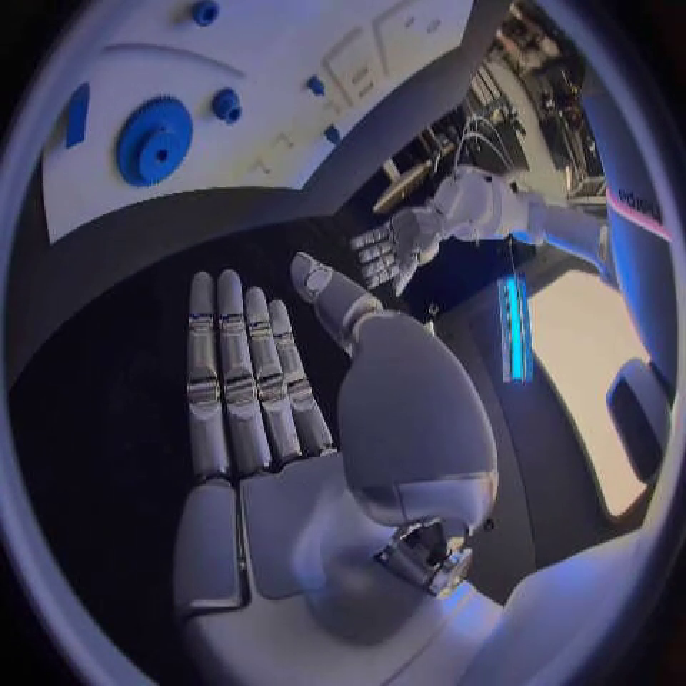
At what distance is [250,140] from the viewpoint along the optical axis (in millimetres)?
154

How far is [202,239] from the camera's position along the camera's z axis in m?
0.238

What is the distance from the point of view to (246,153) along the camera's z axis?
6.54 inches

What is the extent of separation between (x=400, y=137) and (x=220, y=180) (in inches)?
21.29

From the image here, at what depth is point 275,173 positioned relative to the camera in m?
0.244

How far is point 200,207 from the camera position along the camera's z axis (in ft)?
0.610

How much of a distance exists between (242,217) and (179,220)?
135 millimetres

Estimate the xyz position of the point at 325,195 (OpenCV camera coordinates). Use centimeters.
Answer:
(-4.0, -34.8, 49.9)

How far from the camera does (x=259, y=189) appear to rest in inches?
10.02

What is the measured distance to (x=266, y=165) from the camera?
0.692 feet

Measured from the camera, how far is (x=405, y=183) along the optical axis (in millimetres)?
1353

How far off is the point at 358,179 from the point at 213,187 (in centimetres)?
53.7

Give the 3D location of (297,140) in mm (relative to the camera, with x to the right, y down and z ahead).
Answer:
(-57, -229, 210)

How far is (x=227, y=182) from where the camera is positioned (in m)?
0.182

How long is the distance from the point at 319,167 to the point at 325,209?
0.974ft

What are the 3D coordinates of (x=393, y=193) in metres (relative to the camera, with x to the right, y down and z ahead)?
(0.480, -1.046, 1.445)
